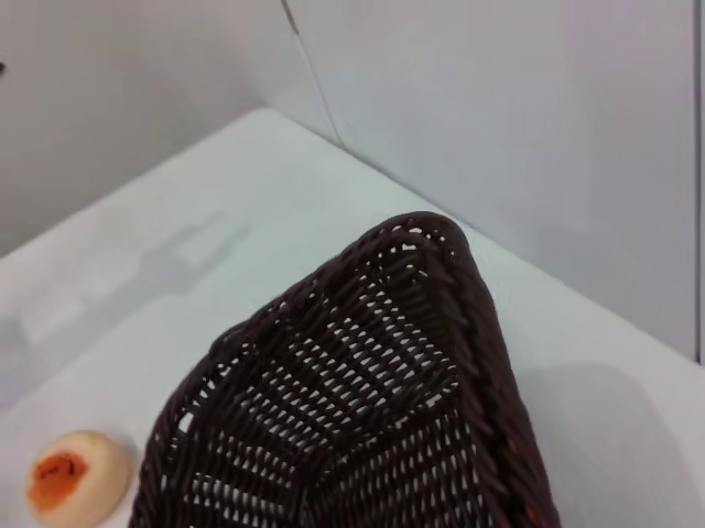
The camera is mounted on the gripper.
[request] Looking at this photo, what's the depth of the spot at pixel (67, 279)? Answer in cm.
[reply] 63.1
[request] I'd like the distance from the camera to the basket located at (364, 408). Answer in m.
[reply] 0.383
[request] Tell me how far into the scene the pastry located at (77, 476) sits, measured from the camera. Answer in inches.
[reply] 15.9
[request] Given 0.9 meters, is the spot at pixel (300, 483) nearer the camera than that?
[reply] yep
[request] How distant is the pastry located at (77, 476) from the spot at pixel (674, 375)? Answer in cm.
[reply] 34.8
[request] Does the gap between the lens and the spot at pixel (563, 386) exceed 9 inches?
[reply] yep
